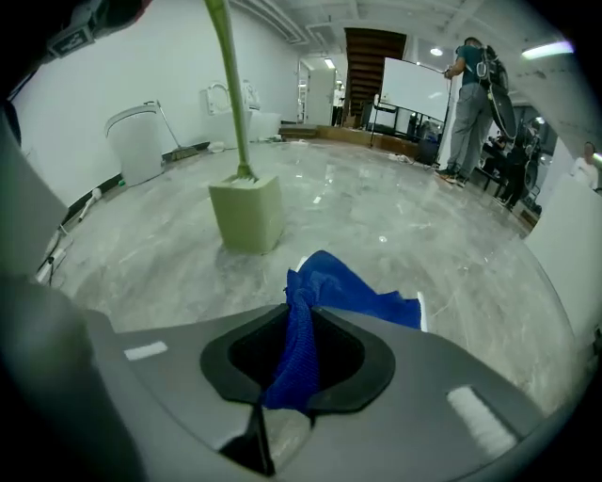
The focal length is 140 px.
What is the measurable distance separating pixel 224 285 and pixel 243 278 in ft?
0.093

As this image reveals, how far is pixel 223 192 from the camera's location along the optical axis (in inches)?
6.57

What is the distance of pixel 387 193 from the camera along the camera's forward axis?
0.461 metres

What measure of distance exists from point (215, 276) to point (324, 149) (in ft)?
4.714

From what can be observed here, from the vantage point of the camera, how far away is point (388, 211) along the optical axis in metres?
0.357

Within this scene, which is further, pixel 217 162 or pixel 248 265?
pixel 217 162

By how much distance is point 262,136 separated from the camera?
5.768ft

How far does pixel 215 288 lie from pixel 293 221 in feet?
0.624

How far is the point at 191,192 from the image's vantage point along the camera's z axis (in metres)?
0.418

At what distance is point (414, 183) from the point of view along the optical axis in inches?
25.21

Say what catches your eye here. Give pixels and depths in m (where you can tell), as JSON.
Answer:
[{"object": "pale green holder", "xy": [246, 216], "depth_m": 0.182}, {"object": "toilet brush", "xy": [233, 97]}]

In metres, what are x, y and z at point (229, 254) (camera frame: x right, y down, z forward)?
(-0.122, 0.034, 0.219)

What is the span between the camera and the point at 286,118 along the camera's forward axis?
305.9 centimetres

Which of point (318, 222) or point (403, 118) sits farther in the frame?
point (403, 118)

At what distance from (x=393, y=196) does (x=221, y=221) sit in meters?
0.530

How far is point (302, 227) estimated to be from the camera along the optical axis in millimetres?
284

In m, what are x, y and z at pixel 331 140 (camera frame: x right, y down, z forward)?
(0.570, -1.815, 2.432)

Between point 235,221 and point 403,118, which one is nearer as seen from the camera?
point 235,221
